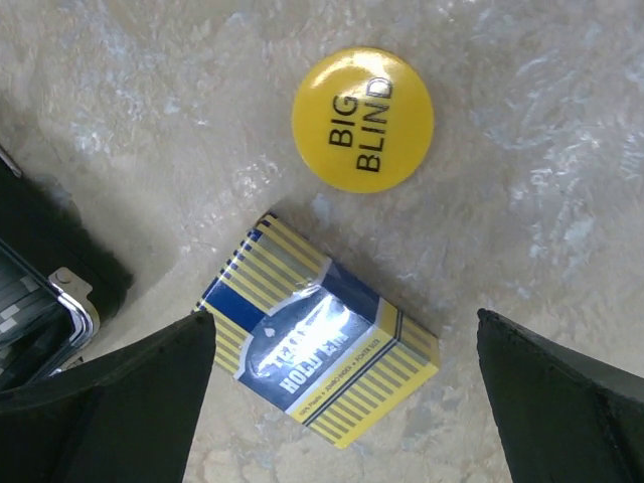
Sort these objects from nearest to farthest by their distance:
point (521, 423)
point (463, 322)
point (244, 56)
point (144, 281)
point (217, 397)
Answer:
1. point (521, 423)
2. point (244, 56)
3. point (463, 322)
4. point (144, 281)
5. point (217, 397)

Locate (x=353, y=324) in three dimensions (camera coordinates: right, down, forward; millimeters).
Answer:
(12, 31, 164)

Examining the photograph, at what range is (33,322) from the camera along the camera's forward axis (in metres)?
0.179

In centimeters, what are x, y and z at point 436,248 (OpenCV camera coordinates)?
(4.5, 0.3, 17.0)

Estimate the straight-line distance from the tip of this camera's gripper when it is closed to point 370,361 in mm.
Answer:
31

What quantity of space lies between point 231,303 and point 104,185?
76 mm

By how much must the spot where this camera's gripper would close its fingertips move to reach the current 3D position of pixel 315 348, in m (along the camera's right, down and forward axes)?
(-0.010, 0.014, 0.023)

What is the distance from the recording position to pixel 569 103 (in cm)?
14.0

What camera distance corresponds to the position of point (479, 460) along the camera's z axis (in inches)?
8.22

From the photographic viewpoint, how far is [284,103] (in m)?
0.160

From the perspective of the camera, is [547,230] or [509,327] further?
[547,230]

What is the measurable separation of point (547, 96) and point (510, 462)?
0.374 feet

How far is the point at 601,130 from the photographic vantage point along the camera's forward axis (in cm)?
14.1

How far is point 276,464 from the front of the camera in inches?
9.34

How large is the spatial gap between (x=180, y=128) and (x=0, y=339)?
0.106m

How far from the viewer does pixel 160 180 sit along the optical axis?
183mm

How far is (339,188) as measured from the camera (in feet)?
0.533

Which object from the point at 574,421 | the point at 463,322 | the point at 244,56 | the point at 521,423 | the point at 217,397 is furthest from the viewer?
the point at 217,397

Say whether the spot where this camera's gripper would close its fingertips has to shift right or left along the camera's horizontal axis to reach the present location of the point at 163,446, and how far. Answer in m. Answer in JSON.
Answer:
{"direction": "left", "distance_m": 0.046}

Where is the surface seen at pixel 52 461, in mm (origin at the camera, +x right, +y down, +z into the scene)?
(-41, 34, 69)

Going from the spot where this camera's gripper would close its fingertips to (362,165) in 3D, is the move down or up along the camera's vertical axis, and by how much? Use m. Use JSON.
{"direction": "up", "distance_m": 0.055}

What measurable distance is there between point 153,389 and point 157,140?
0.108 metres

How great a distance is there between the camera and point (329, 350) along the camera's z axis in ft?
0.559

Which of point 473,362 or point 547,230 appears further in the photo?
point 473,362

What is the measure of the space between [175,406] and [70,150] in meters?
0.125

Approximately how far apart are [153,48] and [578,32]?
0.144 meters

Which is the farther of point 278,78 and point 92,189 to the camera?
point 92,189
